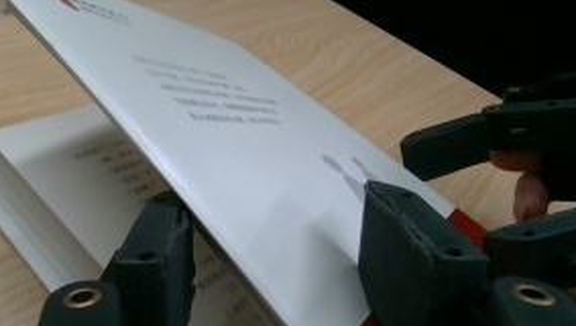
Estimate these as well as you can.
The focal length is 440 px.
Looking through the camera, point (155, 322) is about 2.6 inches away.
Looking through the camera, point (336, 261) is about 4.0 inches away.
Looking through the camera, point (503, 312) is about 2.5 inches away.
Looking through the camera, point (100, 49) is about 4.4 inches away.
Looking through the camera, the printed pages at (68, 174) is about 5.9 inches away.
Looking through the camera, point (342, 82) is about 14.3 inches away.
